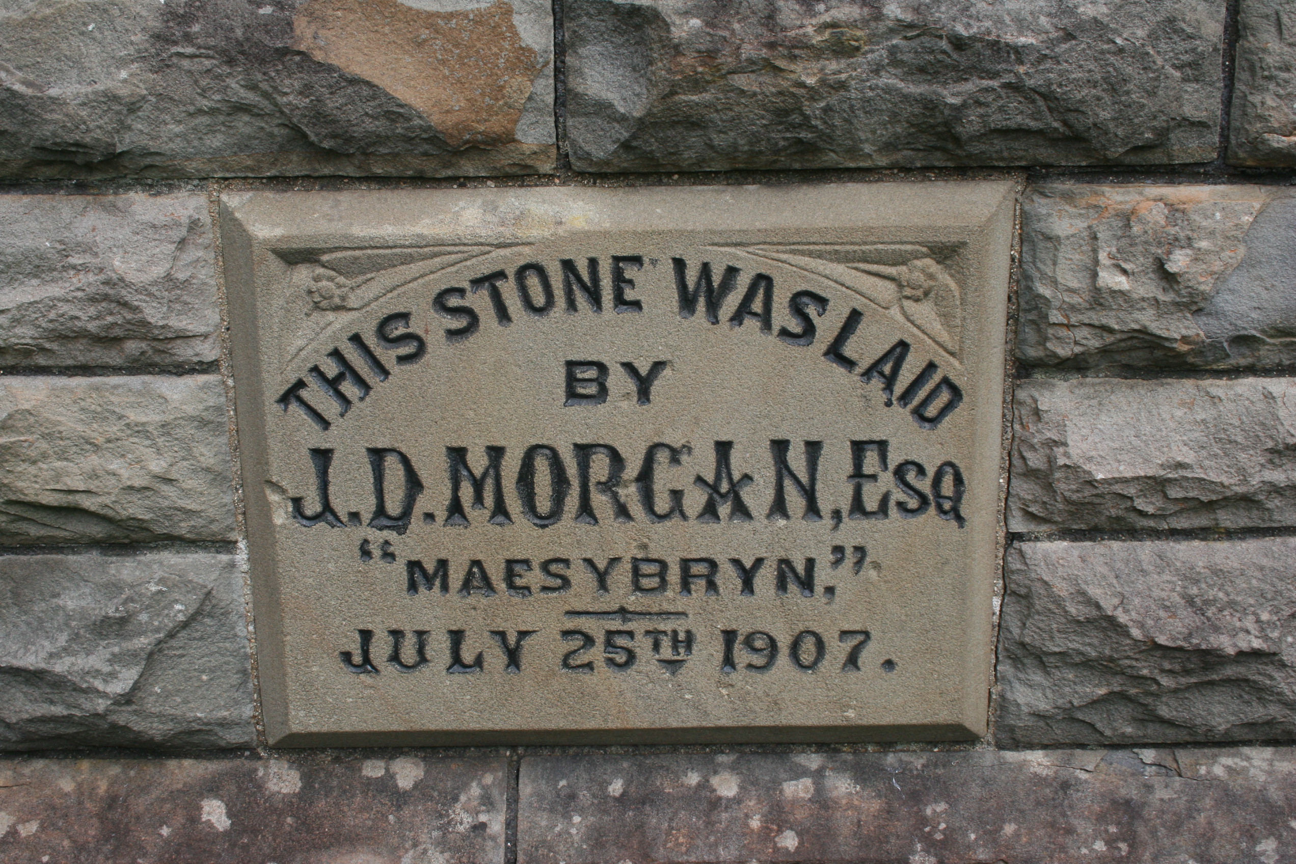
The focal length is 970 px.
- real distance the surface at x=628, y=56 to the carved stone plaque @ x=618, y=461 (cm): 31.0
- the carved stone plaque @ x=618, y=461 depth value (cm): 77.7
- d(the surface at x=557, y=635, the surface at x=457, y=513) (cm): 12.9
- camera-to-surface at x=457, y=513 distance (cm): 77.9
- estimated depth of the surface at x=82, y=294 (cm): 75.5
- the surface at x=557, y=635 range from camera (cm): 79.7
